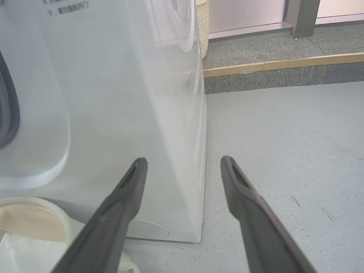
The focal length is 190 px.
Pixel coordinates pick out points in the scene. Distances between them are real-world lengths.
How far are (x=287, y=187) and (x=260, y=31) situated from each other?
0.778 metres

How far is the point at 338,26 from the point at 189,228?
1.117m

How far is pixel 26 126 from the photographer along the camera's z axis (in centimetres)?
21.2

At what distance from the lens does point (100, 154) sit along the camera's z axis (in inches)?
7.77

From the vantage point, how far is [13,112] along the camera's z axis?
7.88 inches

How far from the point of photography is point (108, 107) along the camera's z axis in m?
0.152

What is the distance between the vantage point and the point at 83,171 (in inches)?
8.90

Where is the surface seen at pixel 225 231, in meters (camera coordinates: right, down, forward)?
(0.097, 0.211, 0.411)

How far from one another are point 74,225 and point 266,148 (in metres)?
0.517

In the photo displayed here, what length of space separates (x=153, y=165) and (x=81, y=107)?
8.8 cm

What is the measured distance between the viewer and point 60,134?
20.8 centimetres

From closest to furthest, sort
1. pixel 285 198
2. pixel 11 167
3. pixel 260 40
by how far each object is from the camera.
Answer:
pixel 11 167 < pixel 285 198 < pixel 260 40

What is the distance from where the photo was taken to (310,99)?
27.21 inches

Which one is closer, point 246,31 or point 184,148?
point 184,148

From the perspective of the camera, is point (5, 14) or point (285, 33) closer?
point (5, 14)

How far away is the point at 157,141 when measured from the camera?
0.173 m

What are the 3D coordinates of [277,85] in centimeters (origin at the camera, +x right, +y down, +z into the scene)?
(40.1, -21.7, 78.0)

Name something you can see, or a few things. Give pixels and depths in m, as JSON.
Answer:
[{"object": "wooden strip", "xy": [322, 60], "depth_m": 0.688}, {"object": "dark post", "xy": [301, 17], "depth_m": 0.793}, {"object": "plain pale wall", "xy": [245, 13], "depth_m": 0.910}, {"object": "speckled grey floor", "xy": [322, 151], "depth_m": 0.521}, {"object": "white front-loading washing machine", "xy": [112, 114], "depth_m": 0.157}, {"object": "grey carpeted step", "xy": [322, 37], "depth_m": 0.797}]
